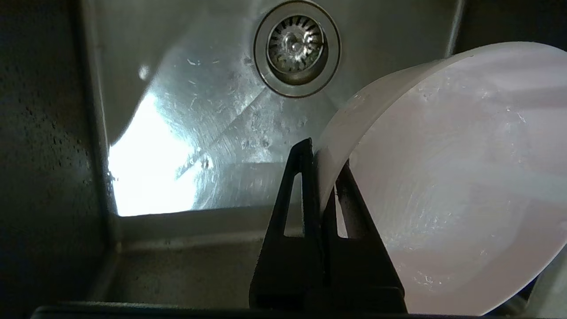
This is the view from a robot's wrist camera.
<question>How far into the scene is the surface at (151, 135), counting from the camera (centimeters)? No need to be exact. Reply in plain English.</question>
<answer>The surface at (151, 135) sits 35 cm from the camera.</answer>
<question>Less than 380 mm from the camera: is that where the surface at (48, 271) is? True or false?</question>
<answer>true</answer>
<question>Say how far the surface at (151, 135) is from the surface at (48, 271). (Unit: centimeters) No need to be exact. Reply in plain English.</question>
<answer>The 3D distance between the surface at (151, 135) and the surface at (48, 271) comes to 17 cm.</answer>
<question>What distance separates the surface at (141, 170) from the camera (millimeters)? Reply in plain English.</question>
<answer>From the lens, the surface at (141, 170) is about 355 mm away.</answer>
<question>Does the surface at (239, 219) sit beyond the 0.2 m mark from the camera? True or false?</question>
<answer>true</answer>
